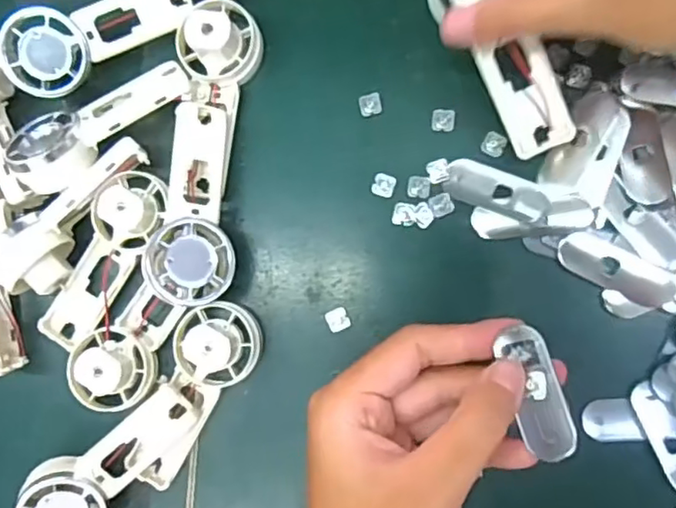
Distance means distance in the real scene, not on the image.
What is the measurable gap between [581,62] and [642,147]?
0.047m

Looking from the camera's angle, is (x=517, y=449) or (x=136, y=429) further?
(x=136, y=429)

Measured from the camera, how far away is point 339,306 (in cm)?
29.7

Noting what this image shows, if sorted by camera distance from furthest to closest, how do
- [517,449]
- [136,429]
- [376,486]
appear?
1. [136,429]
2. [517,449]
3. [376,486]

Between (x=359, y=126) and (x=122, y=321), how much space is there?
149 millimetres

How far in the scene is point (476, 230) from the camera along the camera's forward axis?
0.292 metres

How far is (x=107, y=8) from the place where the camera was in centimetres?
29.1

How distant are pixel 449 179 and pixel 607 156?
0.069m

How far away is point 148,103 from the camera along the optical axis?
0.290 metres

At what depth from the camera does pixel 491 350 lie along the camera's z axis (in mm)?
237

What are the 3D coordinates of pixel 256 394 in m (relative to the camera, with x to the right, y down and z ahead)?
(-0.040, 0.068, 0.300)

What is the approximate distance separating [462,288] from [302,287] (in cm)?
7.6

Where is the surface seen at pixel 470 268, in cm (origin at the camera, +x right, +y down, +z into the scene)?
(6.2, 0.7, 29.4)

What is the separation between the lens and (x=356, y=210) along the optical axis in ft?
0.979

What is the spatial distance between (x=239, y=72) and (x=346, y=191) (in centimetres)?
7.6

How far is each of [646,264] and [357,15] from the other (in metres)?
0.176

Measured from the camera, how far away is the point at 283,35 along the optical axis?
1.005 feet

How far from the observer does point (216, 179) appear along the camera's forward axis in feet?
0.949

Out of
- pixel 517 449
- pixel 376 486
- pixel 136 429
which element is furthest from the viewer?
pixel 136 429

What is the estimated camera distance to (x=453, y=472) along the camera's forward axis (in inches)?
8.35

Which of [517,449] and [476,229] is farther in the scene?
[476,229]

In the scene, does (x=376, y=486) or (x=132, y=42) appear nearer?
(x=376, y=486)

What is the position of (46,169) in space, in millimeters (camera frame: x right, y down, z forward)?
(-136, -39, 283)
